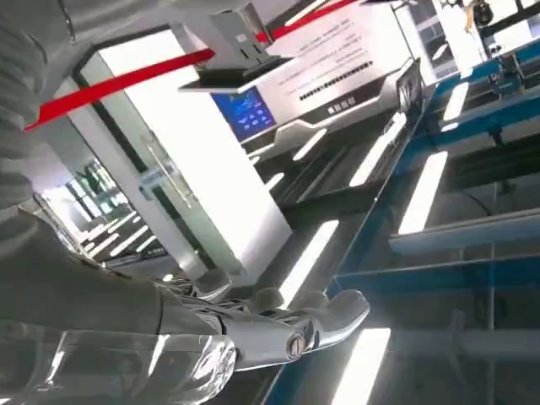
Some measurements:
how far is it the point at column 240, row 223 to the point at column 364, row 366
A. 6.6 feet
B. 4.0 feet
A. 6.6 feet
Please tell me the depth of the point at column 240, row 223 as seen from the camera.
A. 6.2 feet
B. 12.2 feet
B. 12.2 feet
what's the real distance the point at column 128, row 112 to the point at column 504, row 162
A. 11.4 feet
B. 30.6 feet
C. 7.0 feet
D. 18.7 feet
A. 11.4 feet
